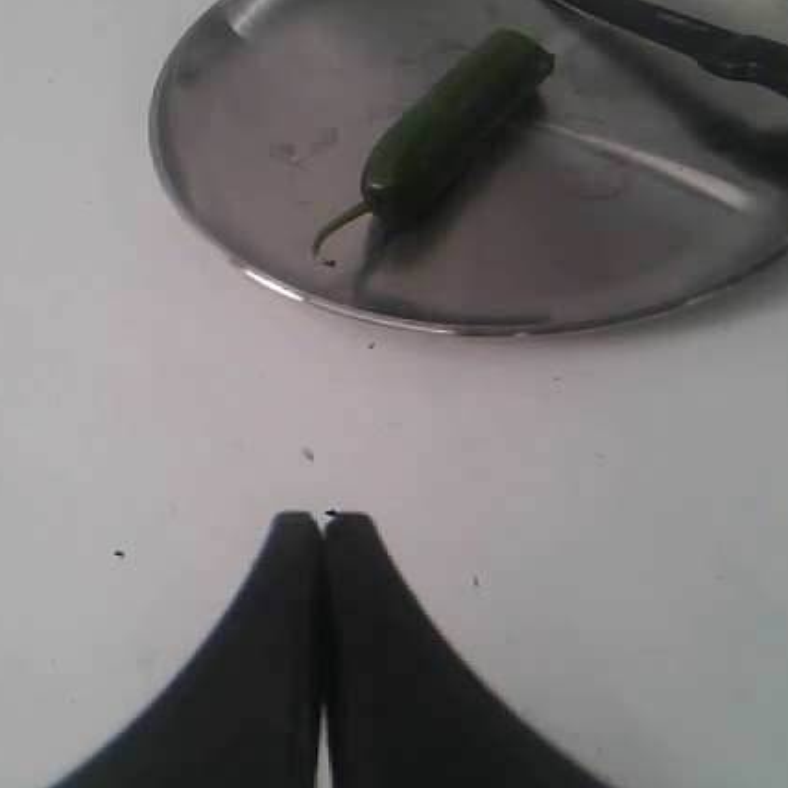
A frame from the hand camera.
The separation between the fingertips and the plate at [259, 120] measures 11.2 inches.
Relative to where the gripper currently aims, the knife at [720, 48] lies 6.0 inches right and 2.1 inches up.
Depth aside, aligning with the vegetable at [447, 120] needs a move of 1.9 inches right and 1.2 inches up.
For the fingertips to be even with the vegetable at [447, 120], the arm must advance 9.2 inches.
